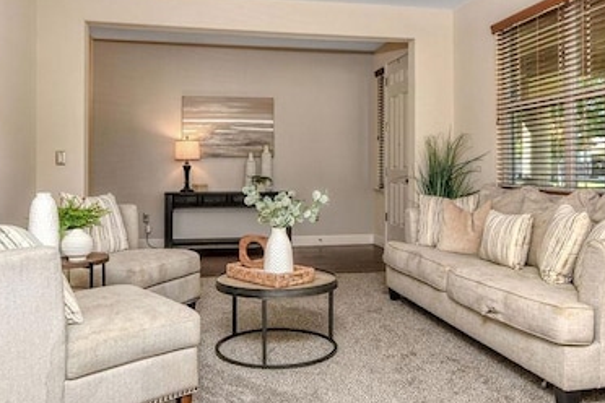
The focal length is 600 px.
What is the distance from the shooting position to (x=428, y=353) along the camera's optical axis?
10.9 ft

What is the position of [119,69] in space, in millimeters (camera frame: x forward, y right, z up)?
(7015, -2175, 1583)

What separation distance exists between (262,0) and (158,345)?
3.78 meters

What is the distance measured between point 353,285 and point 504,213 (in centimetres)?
156

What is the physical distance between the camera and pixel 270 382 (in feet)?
9.42

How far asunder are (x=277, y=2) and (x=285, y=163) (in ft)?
8.69

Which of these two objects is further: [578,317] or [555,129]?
[555,129]

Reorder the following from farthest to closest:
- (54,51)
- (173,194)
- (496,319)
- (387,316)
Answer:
(173,194), (54,51), (387,316), (496,319)

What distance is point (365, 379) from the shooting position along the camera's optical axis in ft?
9.55

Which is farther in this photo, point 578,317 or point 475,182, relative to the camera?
point 475,182

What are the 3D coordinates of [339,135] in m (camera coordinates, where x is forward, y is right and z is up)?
(7.70, 0.48, 0.87)

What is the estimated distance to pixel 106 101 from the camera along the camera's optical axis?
7020mm

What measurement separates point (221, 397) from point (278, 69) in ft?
17.7

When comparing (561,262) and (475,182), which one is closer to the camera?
(561,262)

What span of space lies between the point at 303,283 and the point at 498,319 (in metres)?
0.99

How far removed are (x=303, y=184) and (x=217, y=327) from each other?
3.94 m

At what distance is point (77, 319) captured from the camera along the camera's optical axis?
2195 millimetres

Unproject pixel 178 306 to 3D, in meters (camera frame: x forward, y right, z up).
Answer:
(2.48, -0.51, -0.42)

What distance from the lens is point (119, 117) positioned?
7.07m

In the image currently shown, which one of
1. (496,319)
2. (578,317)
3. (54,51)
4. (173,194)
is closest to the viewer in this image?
(578,317)

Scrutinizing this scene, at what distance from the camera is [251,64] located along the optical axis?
7358 millimetres

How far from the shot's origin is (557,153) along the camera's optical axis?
4129mm

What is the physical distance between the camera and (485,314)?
3053 millimetres
